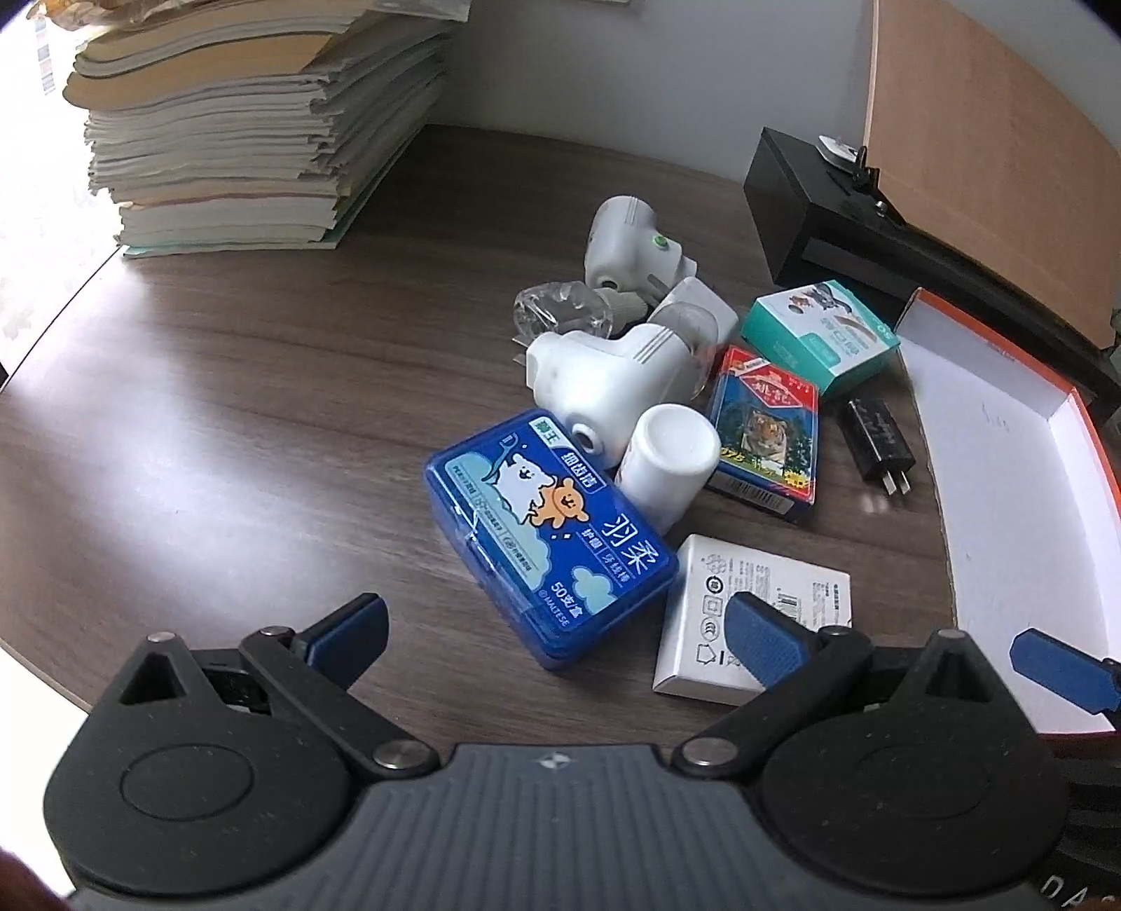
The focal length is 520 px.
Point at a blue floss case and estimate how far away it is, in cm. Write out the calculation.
Pixel: (553, 532)
Edges: (475, 434), (617, 624)
Span in the image = sqrt((617 - 475)^2 + (624 - 434)^2) = 237 px
True span ≈ 8.7 cm
Depth = focal length * true span / span in the image = 520 * 8.7 / 237 = 19.1 cm
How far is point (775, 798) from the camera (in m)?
0.048
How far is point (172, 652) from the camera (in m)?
0.076
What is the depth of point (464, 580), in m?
0.200
